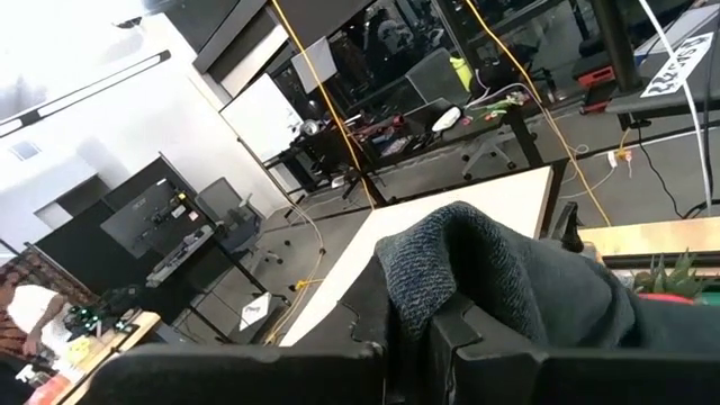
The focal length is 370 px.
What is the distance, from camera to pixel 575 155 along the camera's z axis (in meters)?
2.38

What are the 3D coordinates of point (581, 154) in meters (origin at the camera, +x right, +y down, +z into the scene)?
(1.422, -0.337, 2.361)

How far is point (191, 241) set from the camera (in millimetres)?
2535

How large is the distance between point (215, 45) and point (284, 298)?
8.144 feet

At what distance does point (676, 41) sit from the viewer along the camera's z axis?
93.8cm

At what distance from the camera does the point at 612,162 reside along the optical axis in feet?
7.00

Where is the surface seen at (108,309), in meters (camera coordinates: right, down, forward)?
(-1.795, 0.731, 2.540)

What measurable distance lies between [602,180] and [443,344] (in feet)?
8.03

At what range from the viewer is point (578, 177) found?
7.313 ft

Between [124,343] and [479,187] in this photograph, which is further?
[124,343]

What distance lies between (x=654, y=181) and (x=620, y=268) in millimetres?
1591

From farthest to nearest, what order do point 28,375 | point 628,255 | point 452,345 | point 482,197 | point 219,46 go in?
1. point 219,46
2. point 28,375
3. point 482,197
4. point 628,255
5. point 452,345

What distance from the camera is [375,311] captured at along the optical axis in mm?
68

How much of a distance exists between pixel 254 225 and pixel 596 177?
2789mm

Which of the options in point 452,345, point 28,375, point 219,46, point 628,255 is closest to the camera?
point 452,345

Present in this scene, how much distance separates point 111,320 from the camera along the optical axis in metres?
2.52

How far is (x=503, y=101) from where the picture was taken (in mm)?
1908

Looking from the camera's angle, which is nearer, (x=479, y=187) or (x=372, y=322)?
(x=372, y=322)

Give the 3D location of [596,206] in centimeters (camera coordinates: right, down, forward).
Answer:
(126.5, 0.1, 195.8)

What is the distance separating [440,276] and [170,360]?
2.28 inches

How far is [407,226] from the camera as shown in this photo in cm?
124.4

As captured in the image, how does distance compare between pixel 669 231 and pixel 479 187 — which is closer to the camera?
pixel 669 231

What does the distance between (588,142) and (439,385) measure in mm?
2805
